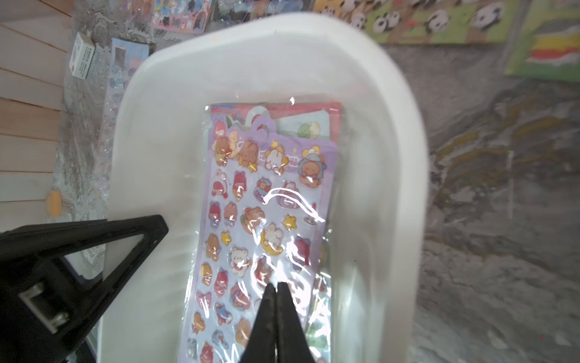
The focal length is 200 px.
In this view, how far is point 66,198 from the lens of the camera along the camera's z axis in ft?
1.218

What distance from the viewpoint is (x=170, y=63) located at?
111mm

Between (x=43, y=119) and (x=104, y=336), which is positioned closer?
(x=104, y=336)

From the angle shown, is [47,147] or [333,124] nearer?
[333,124]

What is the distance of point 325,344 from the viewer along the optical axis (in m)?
0.117

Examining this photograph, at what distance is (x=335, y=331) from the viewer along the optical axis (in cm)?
11.4

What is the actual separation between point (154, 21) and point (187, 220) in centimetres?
21.6

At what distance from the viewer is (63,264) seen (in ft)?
0.351

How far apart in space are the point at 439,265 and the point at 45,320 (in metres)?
0.196

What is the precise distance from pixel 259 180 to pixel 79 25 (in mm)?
466

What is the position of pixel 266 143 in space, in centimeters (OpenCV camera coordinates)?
(-0.7, -2.1, 12.7)

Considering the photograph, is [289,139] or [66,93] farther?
[66,93]

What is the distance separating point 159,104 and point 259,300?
0.134 meters

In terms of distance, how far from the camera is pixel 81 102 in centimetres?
33.8

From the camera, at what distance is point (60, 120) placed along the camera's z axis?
39.7 centimetres

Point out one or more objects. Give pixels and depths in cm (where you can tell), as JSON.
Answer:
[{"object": "purple sheet", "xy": [251, 204], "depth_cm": 13.5}, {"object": "panda sheet", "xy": [439, 19], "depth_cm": 9.9}, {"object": "white storage box", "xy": [385, 157]}, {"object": "stickers", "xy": [314, 125], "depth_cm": 11.4}]

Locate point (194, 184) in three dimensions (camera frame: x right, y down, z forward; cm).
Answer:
(-6.5, 0.4, 15.8)

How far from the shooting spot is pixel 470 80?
0.307 ft
